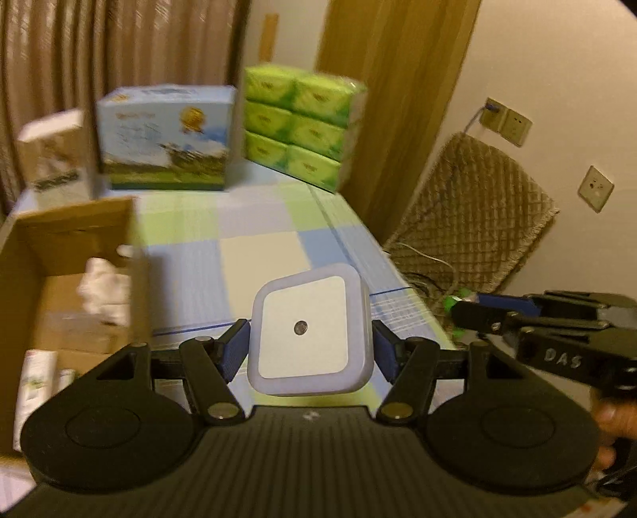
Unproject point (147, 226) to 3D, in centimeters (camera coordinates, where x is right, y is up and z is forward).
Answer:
(-30.2, 5.1, 49.0)

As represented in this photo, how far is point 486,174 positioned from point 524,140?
16.4 centimetres

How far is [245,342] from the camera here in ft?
0.44

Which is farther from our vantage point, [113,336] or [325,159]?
[325,159]

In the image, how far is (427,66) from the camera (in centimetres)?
70.8

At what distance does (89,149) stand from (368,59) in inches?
27.05

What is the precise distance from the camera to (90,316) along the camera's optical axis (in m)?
0.28

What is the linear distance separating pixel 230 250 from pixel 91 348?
0.28 m

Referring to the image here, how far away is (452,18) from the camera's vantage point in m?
0.60

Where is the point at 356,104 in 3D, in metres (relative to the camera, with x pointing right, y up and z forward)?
(0.093, 0.302, 0.548)

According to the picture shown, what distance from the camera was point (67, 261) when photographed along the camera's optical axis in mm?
349

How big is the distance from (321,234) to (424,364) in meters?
0.49

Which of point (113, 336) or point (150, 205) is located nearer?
point (113, 336)

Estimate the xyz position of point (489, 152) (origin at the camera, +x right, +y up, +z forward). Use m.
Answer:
(0.511, 0.289, 0.705)

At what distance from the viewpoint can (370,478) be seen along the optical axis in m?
0.04

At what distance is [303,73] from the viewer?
554mm

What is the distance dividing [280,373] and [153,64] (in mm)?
1437

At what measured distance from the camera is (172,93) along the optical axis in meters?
0.47

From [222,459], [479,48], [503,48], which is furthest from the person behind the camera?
[479,48]

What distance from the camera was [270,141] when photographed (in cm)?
66.7

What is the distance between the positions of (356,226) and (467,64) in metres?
0.70

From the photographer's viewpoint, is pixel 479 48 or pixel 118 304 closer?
pixel 118 304

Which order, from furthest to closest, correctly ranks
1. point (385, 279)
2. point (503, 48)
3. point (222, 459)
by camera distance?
point (503, 48)
point (385, 279)
point (222, 459)
